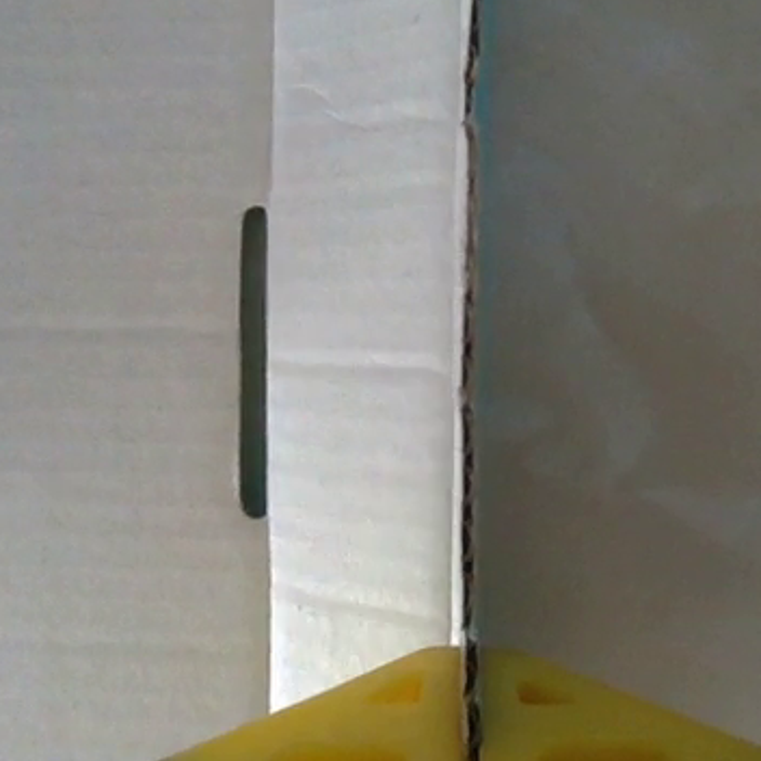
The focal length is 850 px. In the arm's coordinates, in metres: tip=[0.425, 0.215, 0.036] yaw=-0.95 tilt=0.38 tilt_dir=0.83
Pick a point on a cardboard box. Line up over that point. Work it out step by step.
Cardboard box: at (52, 59)
Where the gripper would land: (481, 612)
Offset right in the picture: about -0.058 m
Offset up in the picture: about 0.076 m
Picture right, in the arm's axes = (cos(yaw), sin(yaw)) = (cos(-0.95), sin(-0.95)) = (0.582, -0.813)
Picture up, in the arm's axes = (-sin(yaw), cos(yaw)) = (0.813, 0.582)
Move = offset right * picture right + offset up * picture up = -0.058 * (0.582, -0.813) + 0.076 * (0.813, 0.582) = (0.028, 0.091) m
Target = tip + move = (0.425, 0.215) + (0.028, 0.091) = (0.453, 0.306) m
Length of the move = sqrt(0.028^2 + 0.091^2) = 0.095 m
Lined up to begin with (within 0.02 m)? 0.095 >= 0.02, so no
